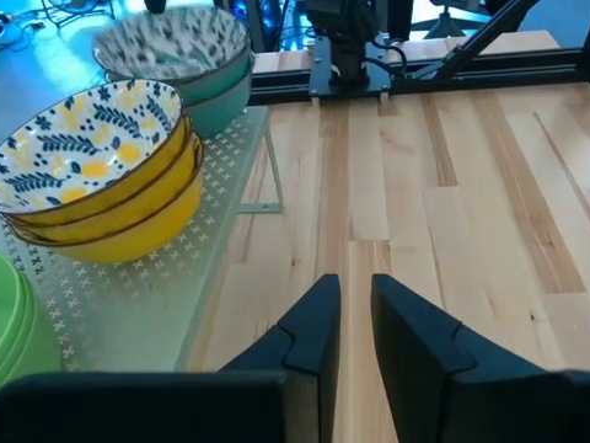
distant one of the point at [125, 180], the point at [507, 81] - The point at [507, 81].
distance from camera to the point at [347, 265] - 41.2 cm.
the point at [263, 353] depth value - 6.4 cm.
lens-to-point at [315, 247] distance - 43.5 cm.
viewer distance to the point at [414, 174] - 49.0 cm.
